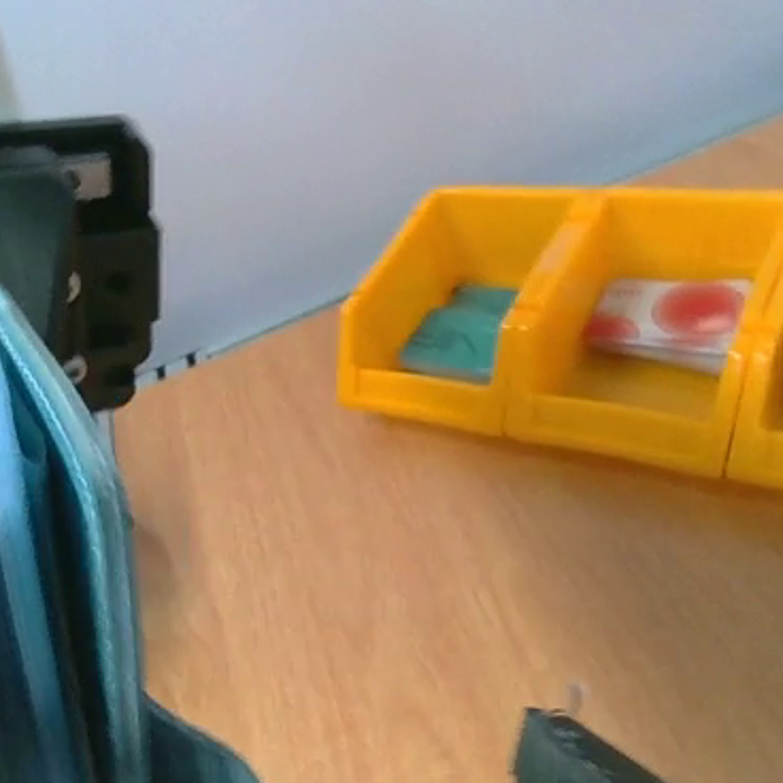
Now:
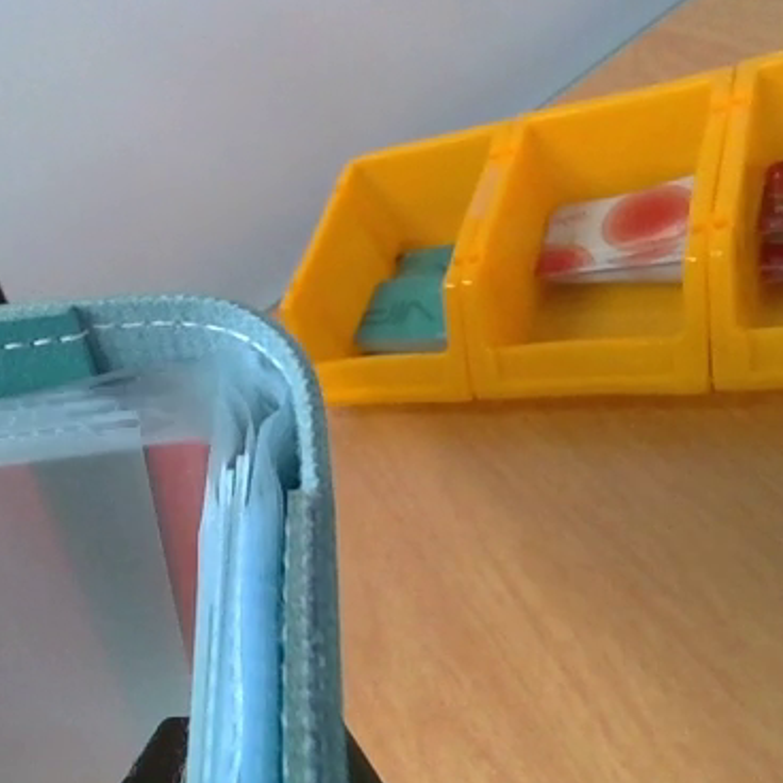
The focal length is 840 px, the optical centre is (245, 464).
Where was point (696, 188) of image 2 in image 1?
[752, 293]
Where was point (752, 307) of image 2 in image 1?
[776, 411]
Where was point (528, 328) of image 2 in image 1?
[565, 383]
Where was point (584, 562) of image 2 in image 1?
[572, 605]
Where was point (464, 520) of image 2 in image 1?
[469, 543]
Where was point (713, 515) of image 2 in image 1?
[699, 589]
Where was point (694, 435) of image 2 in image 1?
[697, 514]
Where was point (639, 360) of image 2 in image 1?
[664, 435]
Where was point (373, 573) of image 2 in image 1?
[374, 573]
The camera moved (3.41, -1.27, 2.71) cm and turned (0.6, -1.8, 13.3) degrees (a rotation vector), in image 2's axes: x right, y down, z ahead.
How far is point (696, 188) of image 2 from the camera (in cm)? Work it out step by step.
In image 1: (752, 293)
Lens distortion: small
Without the rotation = (752, 293) rotated by (-0.6, 1.8, -13.3) degrees = (734, 182)
Shift in x = 734 - 696 = 38 px
Pixels from centre = 734 - 245 = 489 px
Depth = (focal length × move right - pixels from centre × move ahead) / shift = (840 × 3.41 - 489 × 2.71) / 38 = (2864.4 - 1325.19) / 38 = 1539.21 / 38 = 40.5 cm
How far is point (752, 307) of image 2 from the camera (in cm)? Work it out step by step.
In image 1: (776, 411)
Lens distortion: small
Without the rotation = (776, 411) rotated by (-0.6, 1.8, -13.3) degrees = (787, 293)
Shift in x = 787 - 752 = 35 px
Pixels from centre = 787 - 245 = 542 px
Depth = (focal length × move right - pixels from centre × move ahead) / shift = (840 × 3.41 - 542 × 2.71) / 35 = (2864.4 - 1468.82) / 35 = 1395.58 / 35 = 39.9 cm
